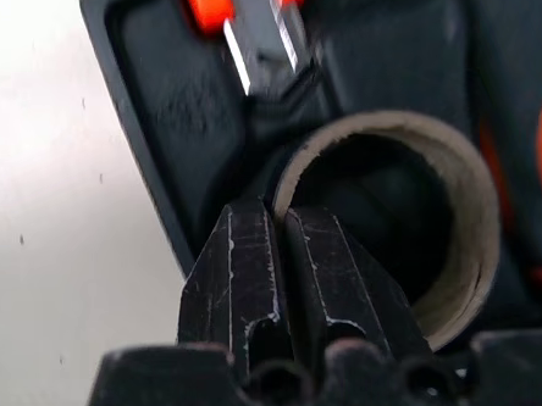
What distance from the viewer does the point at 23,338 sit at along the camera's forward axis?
11.8 cm

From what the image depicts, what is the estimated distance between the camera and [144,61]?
10.7cm

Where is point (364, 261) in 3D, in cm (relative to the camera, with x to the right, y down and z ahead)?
(1.6, 1.0, 8.2)

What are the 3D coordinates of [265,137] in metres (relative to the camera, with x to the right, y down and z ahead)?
(-0.001, -0.015, 0.110)

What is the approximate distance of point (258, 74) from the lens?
0.108 metres

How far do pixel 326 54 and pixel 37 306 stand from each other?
0.307 ft

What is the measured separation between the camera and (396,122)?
10.7 centimetres

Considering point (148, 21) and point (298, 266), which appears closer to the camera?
point (298, 266)

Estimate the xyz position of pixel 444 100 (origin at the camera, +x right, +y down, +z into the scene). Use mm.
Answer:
(38, -23, 109)

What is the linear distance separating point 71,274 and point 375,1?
0.097 metres

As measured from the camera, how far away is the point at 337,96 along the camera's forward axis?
10.8 centimetres

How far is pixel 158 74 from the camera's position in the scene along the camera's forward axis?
107mm

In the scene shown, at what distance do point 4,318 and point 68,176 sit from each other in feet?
0.132

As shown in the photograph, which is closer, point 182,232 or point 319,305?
point 319,305

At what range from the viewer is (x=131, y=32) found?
0.106m

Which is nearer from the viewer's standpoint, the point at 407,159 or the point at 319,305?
the point at 319,305

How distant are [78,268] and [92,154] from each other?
2.9cm

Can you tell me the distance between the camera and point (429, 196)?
4.62 inches

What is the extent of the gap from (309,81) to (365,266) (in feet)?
0.157

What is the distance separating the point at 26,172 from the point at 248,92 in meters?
0.060

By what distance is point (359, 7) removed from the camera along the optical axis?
0.108 m
